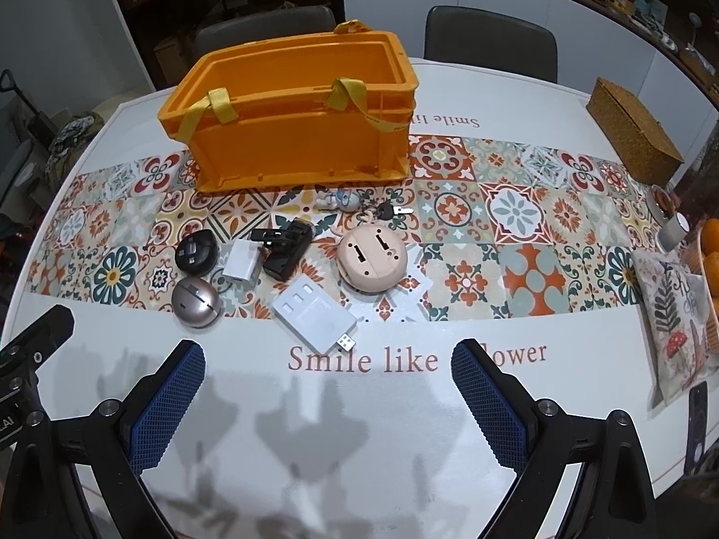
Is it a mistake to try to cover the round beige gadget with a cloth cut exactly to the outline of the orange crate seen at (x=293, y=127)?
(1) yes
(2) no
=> 2
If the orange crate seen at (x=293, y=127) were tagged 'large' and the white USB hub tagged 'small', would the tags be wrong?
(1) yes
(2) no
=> 2
